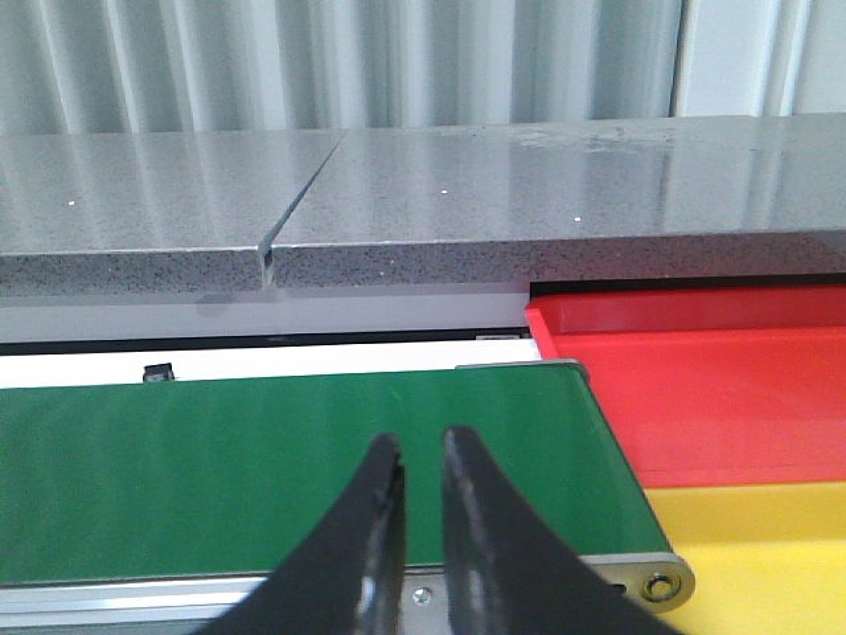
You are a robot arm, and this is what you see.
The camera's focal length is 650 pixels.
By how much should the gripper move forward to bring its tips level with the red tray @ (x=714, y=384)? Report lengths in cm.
32 cm
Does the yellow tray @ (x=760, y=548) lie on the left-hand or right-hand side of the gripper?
right
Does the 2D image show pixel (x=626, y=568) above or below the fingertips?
below
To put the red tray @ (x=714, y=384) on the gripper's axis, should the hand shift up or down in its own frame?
down
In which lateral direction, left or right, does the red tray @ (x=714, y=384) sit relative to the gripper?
right
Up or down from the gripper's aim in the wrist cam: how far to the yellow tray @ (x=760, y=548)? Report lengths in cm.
down 16 cm
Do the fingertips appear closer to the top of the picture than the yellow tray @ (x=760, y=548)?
yes
